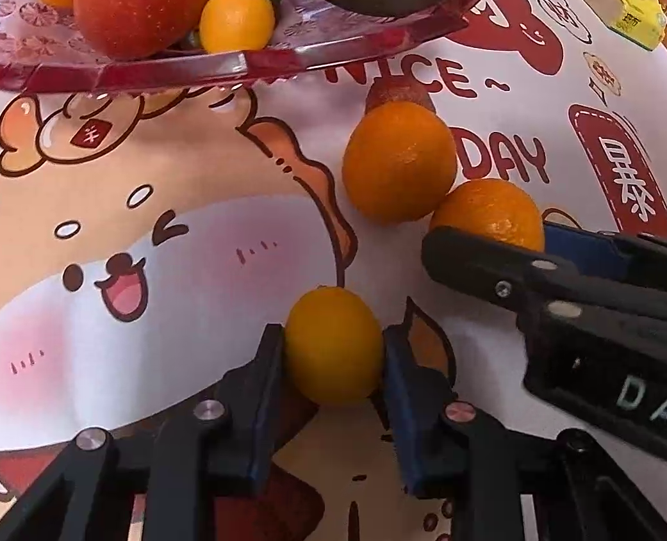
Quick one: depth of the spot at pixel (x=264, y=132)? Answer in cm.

approximately 15.9 centimeters

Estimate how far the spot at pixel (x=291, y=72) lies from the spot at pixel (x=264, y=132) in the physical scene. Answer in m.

approximately 0.076 meters

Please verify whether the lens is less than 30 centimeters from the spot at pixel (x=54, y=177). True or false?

true

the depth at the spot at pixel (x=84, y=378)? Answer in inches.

approximately 4.3 inches

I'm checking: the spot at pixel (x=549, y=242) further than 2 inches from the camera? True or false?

true

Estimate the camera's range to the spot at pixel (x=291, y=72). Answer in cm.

approximately 8.7 centimeters

